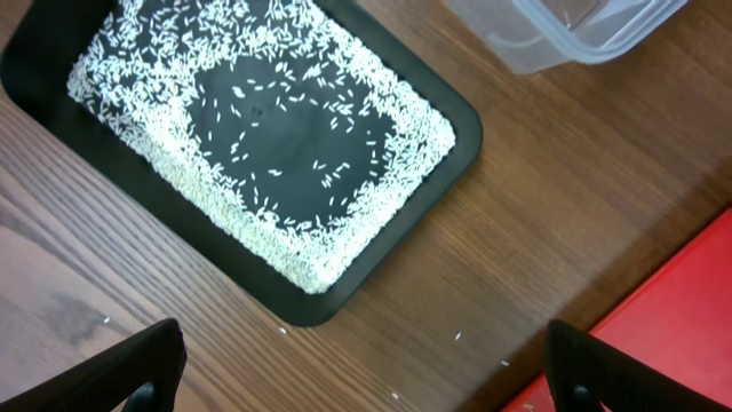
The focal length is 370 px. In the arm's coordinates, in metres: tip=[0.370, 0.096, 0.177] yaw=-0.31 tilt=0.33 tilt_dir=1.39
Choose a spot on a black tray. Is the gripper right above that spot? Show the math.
Black tray: pixel (60, 24)
Going straight down, the gripper lands at: (376, 220)
Error right in the image ≈ -0.214 m
Error up in the image ≈ 0.134 m
Image right, in the arm's axes = (cos(yaw), sin(yaw)) = (cos(-0.31), sin(-0.31)) = (0.952, -0.305)
Image up, in the arm's axes = (-sin(yaw), cos(yaw)) = (0.305, 0.952)
Move = error right × image right + error up × image up = -0.214 × (0.952, -0.305) + 0.134 × (0.305, 0.952) = (-0.163, 0.193) m
Goal = tip + move = (0.370, 0.096) + (-0.163, 0.193) = (0.207, 0.289) m
Length of the move = √((-0.163)² + 0.193²) = 0.253 m
Lined up (within 0.02 m)? 0.253 ≥ 0.02, so no
